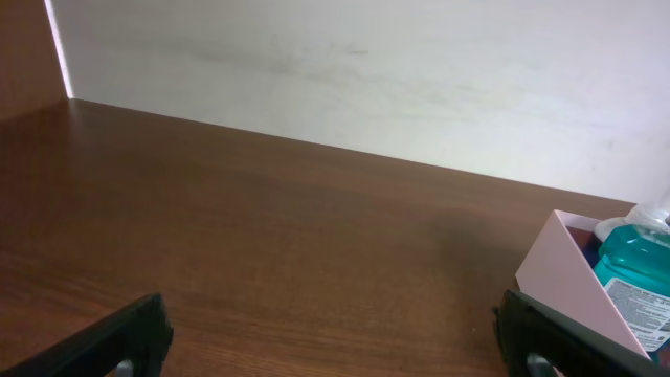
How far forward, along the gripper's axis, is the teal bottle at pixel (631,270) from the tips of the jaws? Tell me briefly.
Roughly 12.6 cm.

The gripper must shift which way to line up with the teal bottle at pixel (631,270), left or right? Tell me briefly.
right

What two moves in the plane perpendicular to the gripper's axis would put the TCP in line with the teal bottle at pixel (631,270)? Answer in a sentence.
Go 21.8 cm to the right and 9.0 cm down.

